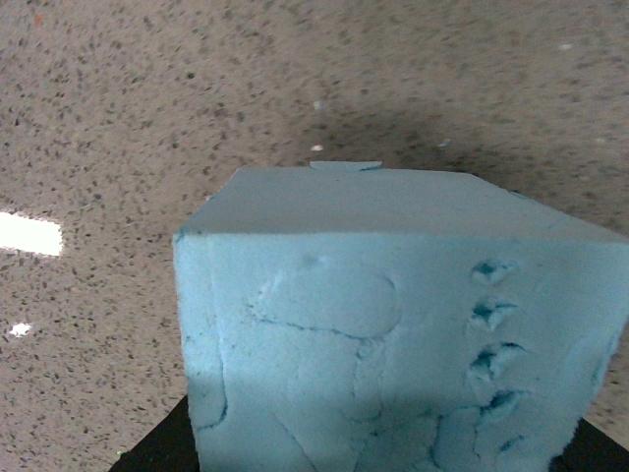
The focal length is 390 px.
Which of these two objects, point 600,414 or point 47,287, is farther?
point 47,287

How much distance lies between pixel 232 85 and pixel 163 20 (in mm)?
33

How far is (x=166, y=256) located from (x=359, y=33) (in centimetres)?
10.6

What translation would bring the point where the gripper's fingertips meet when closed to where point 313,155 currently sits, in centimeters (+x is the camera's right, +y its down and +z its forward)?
(-0.9, -5.2, 3.6)

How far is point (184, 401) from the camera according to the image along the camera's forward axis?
7.0 cm

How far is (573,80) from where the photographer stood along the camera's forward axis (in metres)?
0.123

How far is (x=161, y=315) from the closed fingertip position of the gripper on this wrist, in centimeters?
8.8

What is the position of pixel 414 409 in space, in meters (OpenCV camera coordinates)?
(0.014, 0.025, 0.057)

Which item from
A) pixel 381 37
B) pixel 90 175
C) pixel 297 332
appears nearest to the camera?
pixel 297 332

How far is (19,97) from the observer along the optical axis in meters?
0.148

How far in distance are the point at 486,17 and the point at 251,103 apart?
0.267ft

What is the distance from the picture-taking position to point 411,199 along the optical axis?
7.1 cm

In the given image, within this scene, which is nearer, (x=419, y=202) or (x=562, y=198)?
(x=419, y=202)

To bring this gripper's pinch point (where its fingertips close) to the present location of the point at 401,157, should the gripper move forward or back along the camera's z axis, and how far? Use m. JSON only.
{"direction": "forward", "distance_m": 0.033}

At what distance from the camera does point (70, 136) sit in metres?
0.148

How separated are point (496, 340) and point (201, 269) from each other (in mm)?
42

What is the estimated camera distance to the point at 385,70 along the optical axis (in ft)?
0.424

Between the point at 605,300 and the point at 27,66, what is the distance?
18.9cm

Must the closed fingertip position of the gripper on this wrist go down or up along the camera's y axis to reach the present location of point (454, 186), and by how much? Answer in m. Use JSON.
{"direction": "up", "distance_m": 0.035}

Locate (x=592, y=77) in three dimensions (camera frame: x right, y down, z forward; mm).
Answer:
(87, -51, 122)

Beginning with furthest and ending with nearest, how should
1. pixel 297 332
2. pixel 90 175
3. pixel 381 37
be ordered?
pixel 90 175 → pixel 381 37 → pixel 297 332

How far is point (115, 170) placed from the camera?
14.8 centimetres

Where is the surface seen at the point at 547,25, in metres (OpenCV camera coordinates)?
(0.073, -0.067, 0.121)

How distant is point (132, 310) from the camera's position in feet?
0.514

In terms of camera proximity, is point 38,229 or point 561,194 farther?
point 38,229

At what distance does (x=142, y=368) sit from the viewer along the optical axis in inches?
6.33

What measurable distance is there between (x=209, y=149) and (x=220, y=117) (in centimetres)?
1.2
